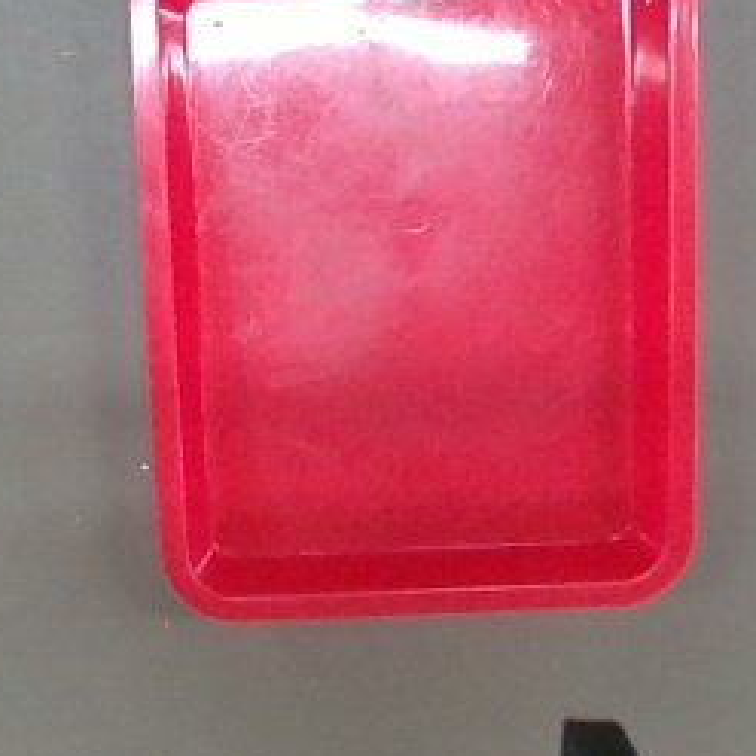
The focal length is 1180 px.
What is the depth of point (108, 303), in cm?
59.5
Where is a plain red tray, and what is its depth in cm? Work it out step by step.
Position in the image: (422, 129)
Opposite edges: (147, 278), (692, 257)
Apparent size = √((692 - 147)² + (278 - 257)²) = 545 px
Real size ≈ 26.1 cm
Distance from the camera = focal length × real size / apparent size = 1180 × 26.1 / 545 = 56.5 cm
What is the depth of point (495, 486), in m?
0.607
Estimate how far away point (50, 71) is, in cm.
57.9
